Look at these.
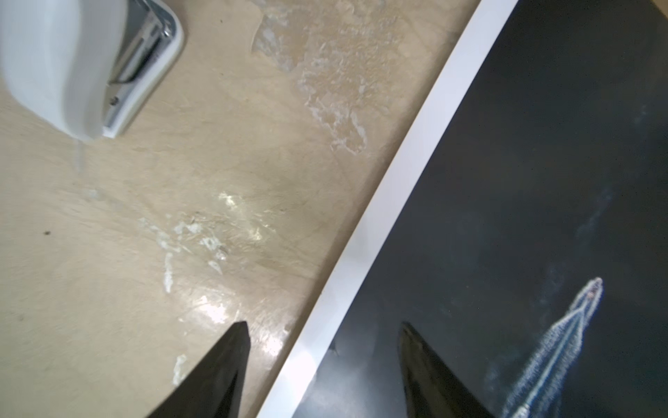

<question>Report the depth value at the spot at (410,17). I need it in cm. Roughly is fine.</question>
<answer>12</answer>
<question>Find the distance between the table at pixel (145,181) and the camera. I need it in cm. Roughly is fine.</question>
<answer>11</answer>
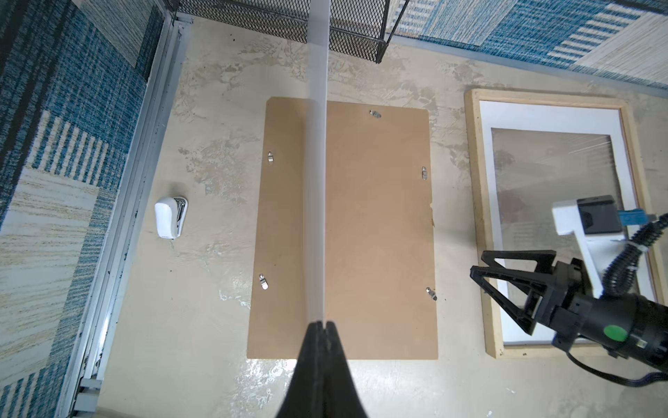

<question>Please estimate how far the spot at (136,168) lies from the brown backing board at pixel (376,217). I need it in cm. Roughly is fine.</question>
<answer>43</answer>
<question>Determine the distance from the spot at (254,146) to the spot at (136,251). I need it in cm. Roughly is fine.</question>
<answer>24</answer>
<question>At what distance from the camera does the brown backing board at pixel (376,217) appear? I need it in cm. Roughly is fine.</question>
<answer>40</answer>
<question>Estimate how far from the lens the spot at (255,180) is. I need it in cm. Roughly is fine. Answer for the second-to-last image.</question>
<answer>12</answer>
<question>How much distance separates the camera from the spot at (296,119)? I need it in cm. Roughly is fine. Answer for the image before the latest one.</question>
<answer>12</answer>
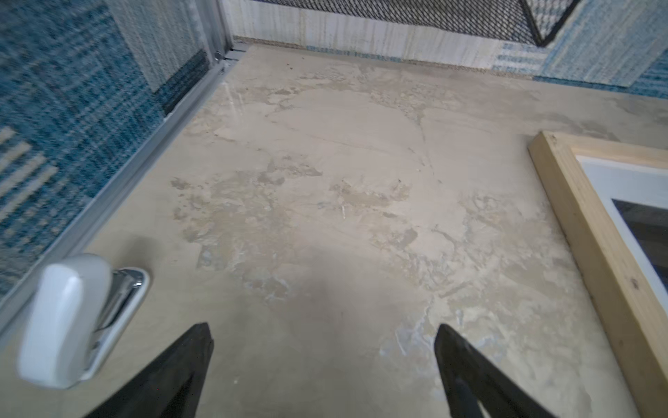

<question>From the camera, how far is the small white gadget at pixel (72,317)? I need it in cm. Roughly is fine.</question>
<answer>12</answer>
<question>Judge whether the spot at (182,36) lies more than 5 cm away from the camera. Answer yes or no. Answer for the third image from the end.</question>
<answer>Yes.</answer>
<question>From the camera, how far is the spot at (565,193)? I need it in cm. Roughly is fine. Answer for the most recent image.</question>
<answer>20</answer>
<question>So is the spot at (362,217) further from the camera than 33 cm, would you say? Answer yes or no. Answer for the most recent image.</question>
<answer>No.</answer>
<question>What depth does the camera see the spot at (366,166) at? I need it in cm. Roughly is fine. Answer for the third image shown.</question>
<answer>23</answer>
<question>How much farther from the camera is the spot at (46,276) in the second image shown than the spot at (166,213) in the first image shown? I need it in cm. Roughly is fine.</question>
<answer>21</answer>
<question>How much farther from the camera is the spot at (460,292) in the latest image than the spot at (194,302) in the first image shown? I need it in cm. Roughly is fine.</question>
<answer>5</answer>
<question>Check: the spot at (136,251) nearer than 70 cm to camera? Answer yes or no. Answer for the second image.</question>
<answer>Yes.</answer>
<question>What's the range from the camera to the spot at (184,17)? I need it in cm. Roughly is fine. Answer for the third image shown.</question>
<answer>34</answer>
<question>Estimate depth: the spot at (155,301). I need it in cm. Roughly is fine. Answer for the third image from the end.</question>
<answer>12</answer>
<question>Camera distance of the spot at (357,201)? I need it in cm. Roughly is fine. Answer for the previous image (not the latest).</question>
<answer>41</answer>
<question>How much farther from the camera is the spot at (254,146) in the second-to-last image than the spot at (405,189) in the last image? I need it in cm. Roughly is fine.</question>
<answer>20</answer>
